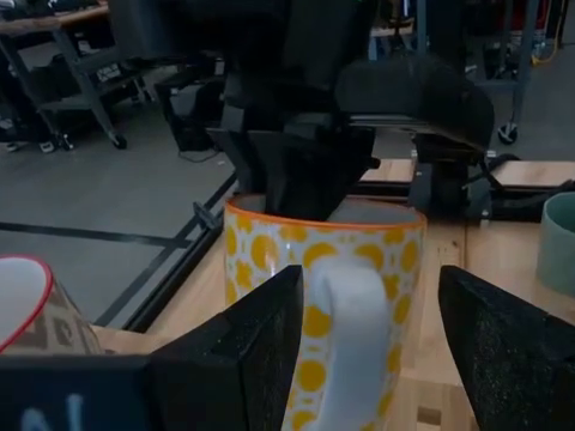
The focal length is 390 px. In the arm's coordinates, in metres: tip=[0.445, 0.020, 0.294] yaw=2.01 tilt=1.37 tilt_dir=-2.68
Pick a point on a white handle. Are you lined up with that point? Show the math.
White handle: at (346, 281)
Where the gripper would land if it went straight down: (379, 296)
Error right in the picture ≈ -0.009 m
Error up in the picture ≈ 0.004 m
Picture right, in the arm's axes = (cos(yaw), sin(yaw)) = (cos(2.01), sin(2.01)) = (-0.425, 0.905)
Picture up, in the arm's axes = (-sin(yaw), cos(yaw)) = (-0.905, -0.425)
Move = error right · picture right + error up · picture up = -0.009 · (-0.425, 0.905) + 0.004 · (-0.905, -0.425) = (0.000, -0.010) m
Goal = tip + move = (0.445, 0.020) + (0.000, -0.010) = (0.445, 0.010) m
Length of the move = √(0.000² + (-0.010)²) = 0.010 m
Lined up (within 0.02 m)? 0.010 < 0.02, so yes
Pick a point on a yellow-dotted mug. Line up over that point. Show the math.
Yellow-dotted mug: at (357, 250)
Where the gripper would land if it went straight down: (379, 296)
Error right in the picture ≈ -0.006 m
Error up in the picture ≈ 0.014 m
Picture right, in the arm's axes = (cos(yaw), sin(yaw)) = (cos(2.01), sin(2.01)) = (-0.425, 0.905)
Picture up, in the arm's axes = (-sin(yaw), cos(yaw)) = (-0.905, -0.425)
Move = error right · picture right + error up · picture up = -0.006 · (-0.425, 0.905) + 0.014 · (-0.905, -0.425) = (-0.010, -0.011) m
Goal = tip + move = (0.445, 0.020) + (-0.010, -0.011) = (0.435, 0.009) m
Length of the move = √((-0.010)² + (-0.011)²) = 0.015 m
Already lined up (within 0.02 m)? 0.015 < 0.02, so yes
